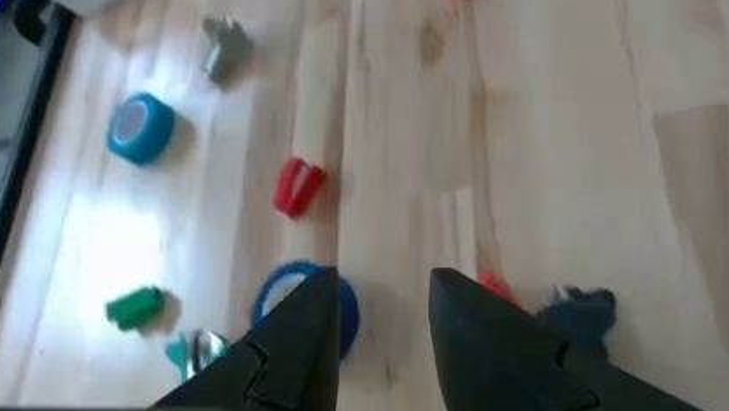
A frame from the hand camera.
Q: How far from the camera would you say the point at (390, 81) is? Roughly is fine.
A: 0.39 m from the camera.
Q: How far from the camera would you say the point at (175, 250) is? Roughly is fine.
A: 0.43 m from the camera.
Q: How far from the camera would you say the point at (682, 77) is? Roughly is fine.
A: 0.30 m from the camera.
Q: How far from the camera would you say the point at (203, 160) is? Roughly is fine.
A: 0.46 m from the camera.
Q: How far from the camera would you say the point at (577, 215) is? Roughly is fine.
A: 0.30 m from the camera.
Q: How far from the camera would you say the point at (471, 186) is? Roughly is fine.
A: 0.33 m from the camera.
